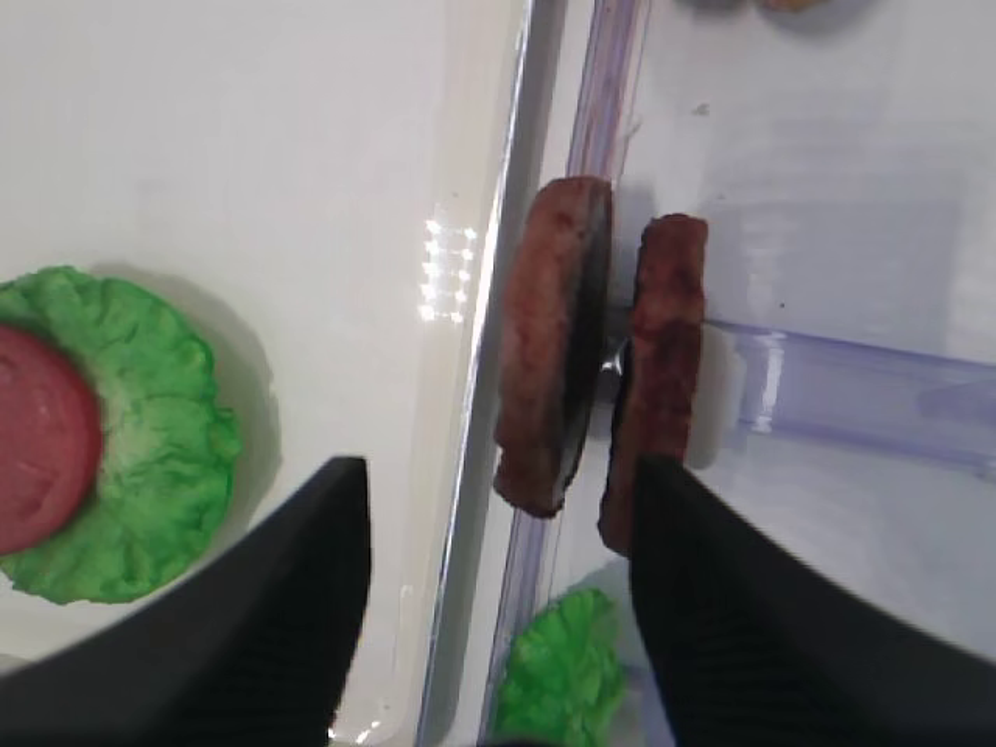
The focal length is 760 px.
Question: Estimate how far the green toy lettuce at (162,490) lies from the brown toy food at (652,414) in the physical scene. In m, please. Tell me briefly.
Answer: ~0.184 metres

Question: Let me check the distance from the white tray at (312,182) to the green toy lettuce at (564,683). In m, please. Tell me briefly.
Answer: Estimated: 0.189 metres.

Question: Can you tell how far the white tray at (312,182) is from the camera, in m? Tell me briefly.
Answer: 0.262 metres from the camera.

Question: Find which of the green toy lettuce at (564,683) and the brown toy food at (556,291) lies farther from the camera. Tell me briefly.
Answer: The green toy lettuce.

